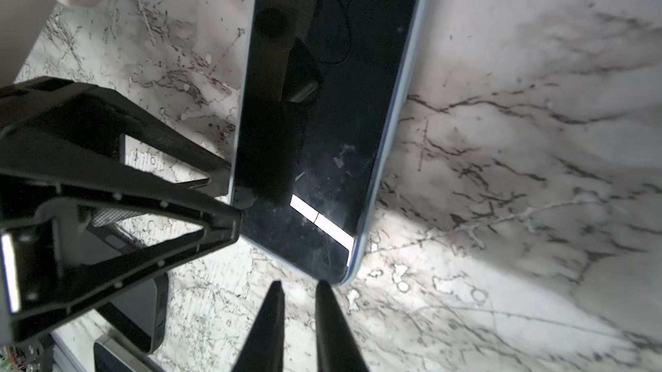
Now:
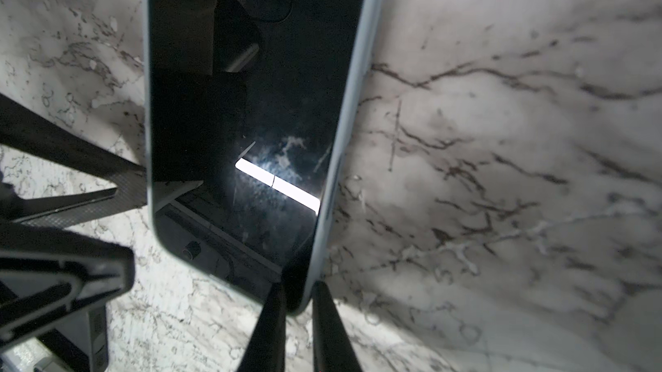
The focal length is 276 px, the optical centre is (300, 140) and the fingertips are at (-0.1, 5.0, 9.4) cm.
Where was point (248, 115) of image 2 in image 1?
[312, 128]
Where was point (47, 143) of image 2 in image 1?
[169, 141]
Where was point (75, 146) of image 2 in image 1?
[186, 144]
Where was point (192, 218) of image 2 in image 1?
[262, 206]
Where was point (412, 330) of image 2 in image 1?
[434, 295]
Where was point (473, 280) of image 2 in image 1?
[481, 253]
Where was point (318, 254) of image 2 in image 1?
[361, 235]
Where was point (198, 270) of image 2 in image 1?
[261, 249]
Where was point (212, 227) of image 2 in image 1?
[278, 214]
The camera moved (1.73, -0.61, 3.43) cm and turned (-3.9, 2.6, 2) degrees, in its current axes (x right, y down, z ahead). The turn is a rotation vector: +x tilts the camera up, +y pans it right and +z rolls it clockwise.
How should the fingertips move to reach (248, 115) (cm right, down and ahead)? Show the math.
Same point in image 1: (312, 128)
Lens distortion: small
Corrected for the turn = (312, 128) rotated by (3.9, -2.6, -2) degrees = (299, 109)
Shift in x = 299 - 248 = 51 px
Pixels from centre = 299 - 300 = -1 px
Depth = (focal length × move right - pixels from centre × move ahead) / shift = (276 × 1.73 - (-1) × 3.43) / 51 = (477.48 - (-3.43)) / 51 = 480.91 / 51 = 9.4 cm
Right of the camera = (x - centre x) × depth / focal length = (248 - 300) × 9.4 / 276 = -1.8 cm
Down from the camera = (y - centre y) × depth / focal length = (115 - 140) × 9.4 / 276 = -0.9 cm
From the fingertips = (right, down, depth) - fingertips = (-1.8, -0.9, 9.4) - (-0.1, 5.0, 9.4) = (-1.7, -5.9, 0.0) cm
Between the fingers? no
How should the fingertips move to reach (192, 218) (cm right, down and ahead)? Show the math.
Same point in image 1: (262, 206)
Lens distortion: small
Corrected for the turn = (262, 206) rotated by (3.9, -2.6, -2) degrees = (252, 188)
Shift in x = 252 - 192 = 60 px
Pixels from centre = 252 - 300 = -48 px
Depth = (focal length × move right - pixels from centre × move ahead) / shift = (276 × 1.73 - (-48) × 3.43) / 60 = (477.48 - (-164.64)) / 60 = 642.12 / 60 = 10.7 cm
Right of the camera ≈ -4.2 cm
Down from the camera ≈ 2.8 cm
From the fingertips = (right, down, depth) - fingertips = (-4.2, 2.8, 10.7) - (-0.1, 5.0, 9.4) = (-4.1, -2.2, 1.3) cm
Between the fingers? no
